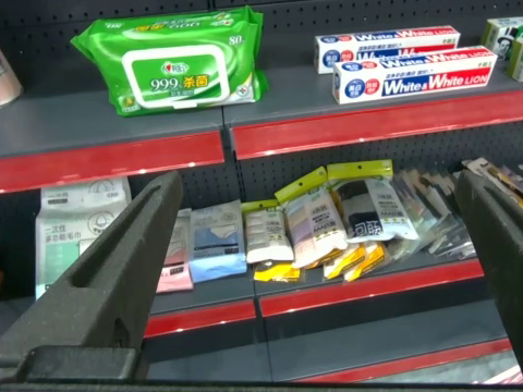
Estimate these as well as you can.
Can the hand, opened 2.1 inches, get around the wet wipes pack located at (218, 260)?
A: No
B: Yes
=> A
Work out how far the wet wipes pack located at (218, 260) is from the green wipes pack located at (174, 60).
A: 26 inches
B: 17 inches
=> B
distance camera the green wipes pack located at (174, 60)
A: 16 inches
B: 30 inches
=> A
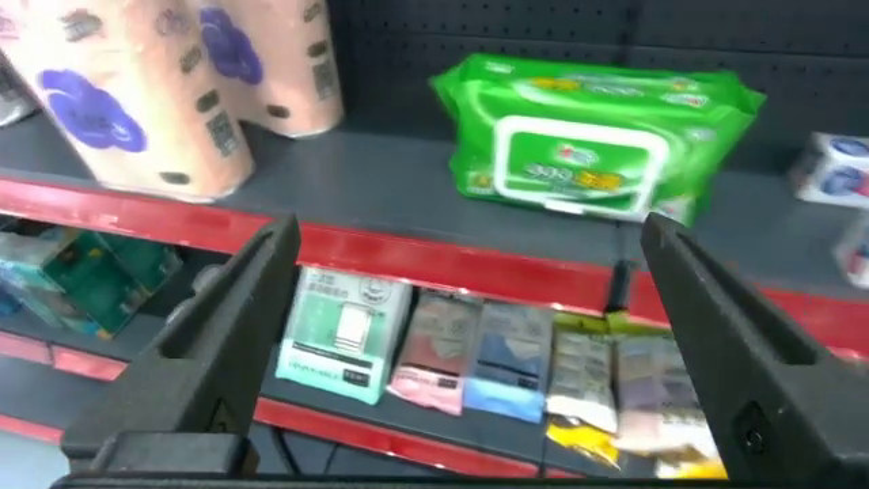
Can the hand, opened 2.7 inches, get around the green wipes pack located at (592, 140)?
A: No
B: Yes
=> A
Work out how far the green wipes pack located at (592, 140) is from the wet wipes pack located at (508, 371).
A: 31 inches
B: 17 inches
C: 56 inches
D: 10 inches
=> B
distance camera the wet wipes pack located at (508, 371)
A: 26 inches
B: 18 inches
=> A
